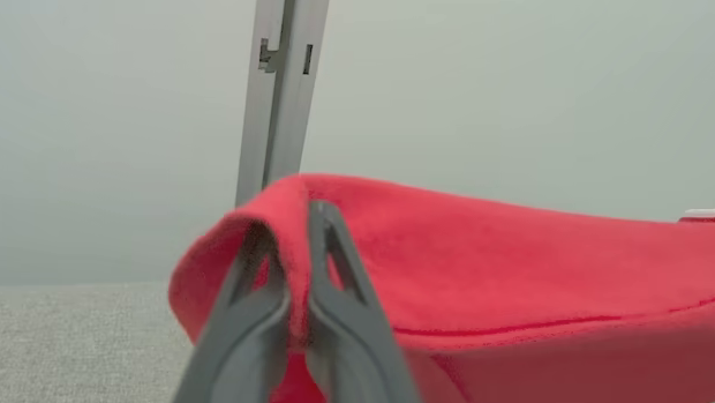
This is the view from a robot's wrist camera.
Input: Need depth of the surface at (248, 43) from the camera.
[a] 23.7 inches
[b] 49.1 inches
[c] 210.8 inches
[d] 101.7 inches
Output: a
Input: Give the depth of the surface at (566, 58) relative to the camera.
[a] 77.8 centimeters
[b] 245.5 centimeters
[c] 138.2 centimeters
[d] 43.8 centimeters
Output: a
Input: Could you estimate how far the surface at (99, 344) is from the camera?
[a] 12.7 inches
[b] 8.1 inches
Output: a
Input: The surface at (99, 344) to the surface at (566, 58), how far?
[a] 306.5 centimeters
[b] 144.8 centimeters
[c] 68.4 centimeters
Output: c
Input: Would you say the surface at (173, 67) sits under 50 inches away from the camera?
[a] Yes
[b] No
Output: a
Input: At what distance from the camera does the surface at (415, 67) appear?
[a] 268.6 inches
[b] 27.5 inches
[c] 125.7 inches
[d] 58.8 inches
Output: b
